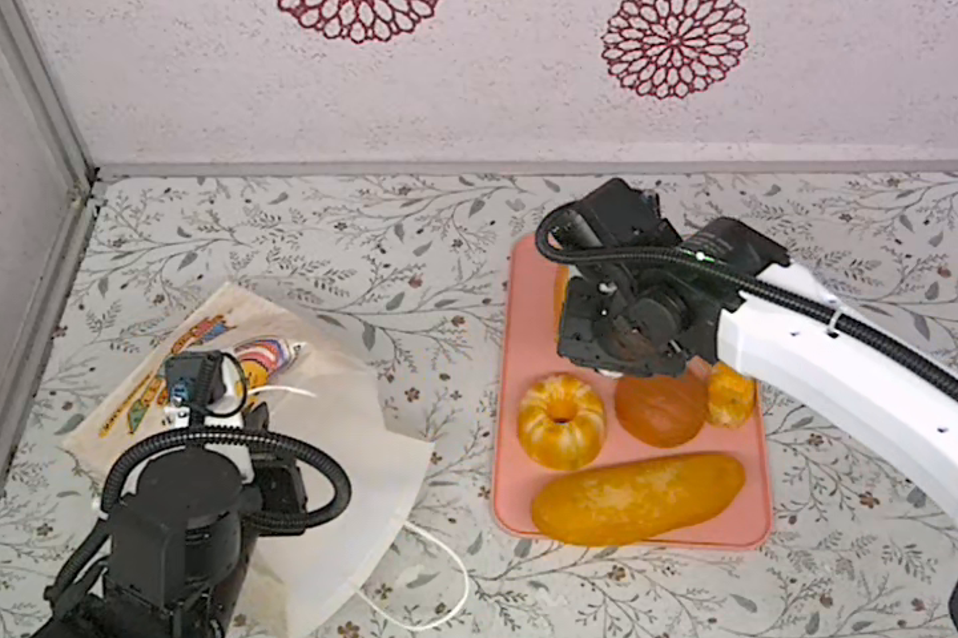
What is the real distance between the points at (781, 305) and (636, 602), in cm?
43.0
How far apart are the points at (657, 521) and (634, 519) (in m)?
0.023
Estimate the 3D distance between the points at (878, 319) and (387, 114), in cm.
62.5
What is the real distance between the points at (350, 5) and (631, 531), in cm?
63.8
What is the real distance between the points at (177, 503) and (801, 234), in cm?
85.0
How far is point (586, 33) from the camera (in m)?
1.142
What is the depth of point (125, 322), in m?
1.103
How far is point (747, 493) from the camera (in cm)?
95.4
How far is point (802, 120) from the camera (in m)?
1.247
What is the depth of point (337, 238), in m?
1.176
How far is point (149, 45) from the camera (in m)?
1.140
